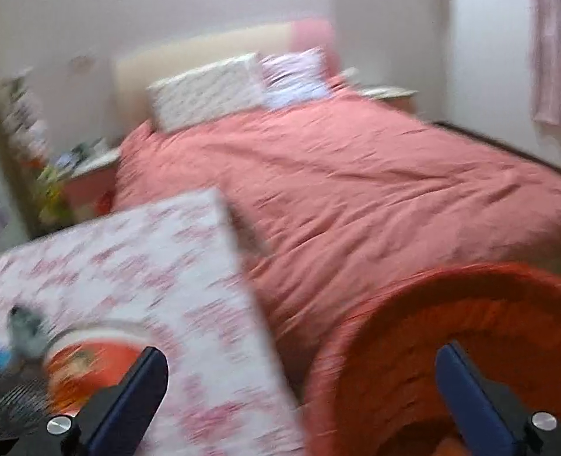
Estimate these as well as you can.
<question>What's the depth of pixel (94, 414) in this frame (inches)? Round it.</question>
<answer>3</answer>
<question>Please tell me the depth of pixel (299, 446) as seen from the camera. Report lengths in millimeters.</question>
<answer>179</answer>
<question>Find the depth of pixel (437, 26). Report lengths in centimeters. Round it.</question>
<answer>248</answer>
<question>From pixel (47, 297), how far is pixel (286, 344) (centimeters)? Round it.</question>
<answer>42</answer>
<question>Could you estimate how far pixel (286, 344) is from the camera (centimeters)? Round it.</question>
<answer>62</answer>
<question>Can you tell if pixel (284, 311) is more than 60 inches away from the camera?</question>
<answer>no</answer>
